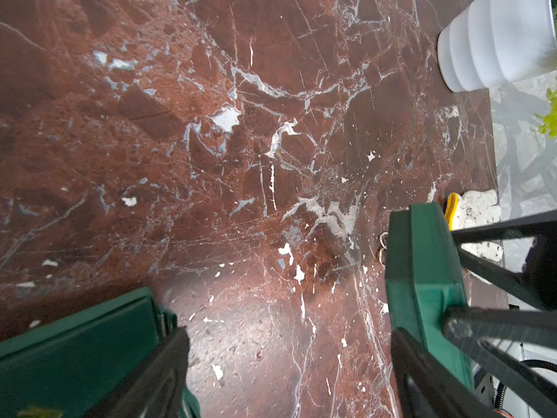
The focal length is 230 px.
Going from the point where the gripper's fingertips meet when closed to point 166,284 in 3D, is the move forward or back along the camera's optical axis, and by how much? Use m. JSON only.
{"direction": "forward", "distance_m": 0.047}

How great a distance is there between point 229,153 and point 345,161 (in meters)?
0.12

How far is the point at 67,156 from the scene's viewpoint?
12.3cm

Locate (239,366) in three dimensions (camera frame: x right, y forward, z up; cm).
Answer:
(-2.6, 16.3, -10.1)

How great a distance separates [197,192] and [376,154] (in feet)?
0.63

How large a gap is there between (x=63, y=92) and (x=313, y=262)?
186 mm

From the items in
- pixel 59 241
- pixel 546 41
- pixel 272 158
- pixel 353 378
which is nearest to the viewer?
pixel 59 241

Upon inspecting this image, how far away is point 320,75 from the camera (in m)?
0.21

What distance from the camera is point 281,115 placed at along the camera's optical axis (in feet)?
0.62

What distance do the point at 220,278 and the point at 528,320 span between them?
0.16 meters

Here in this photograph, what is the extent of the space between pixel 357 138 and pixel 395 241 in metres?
0.12

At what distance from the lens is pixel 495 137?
1.575 feet

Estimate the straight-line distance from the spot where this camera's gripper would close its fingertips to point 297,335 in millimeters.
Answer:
104

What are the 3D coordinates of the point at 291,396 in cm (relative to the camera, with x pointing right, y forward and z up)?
(1.0, 18.4, -13.8)

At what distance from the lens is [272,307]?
0.18 meters

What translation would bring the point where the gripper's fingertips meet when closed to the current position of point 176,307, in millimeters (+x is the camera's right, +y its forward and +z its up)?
(-66, 50, -5)

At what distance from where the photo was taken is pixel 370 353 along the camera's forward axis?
234mm

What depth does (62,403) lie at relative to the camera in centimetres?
9.4

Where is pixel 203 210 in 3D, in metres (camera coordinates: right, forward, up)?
(-0.048, 0.155, -0.001)

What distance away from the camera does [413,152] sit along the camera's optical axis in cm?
29.2

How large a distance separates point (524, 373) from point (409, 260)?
66mm

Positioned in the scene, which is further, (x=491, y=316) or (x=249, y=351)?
(x=249, y=351)

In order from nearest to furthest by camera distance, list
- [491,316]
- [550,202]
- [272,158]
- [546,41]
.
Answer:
[491,316] < [272,158] < [546,41] < [550,202]

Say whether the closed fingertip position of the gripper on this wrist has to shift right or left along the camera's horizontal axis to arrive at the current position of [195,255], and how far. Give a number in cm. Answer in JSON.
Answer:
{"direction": "left", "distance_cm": 5.8}

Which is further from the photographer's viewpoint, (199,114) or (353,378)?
(353,378)

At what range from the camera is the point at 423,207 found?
16.0cm

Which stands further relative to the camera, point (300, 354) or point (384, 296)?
point (384, 296)
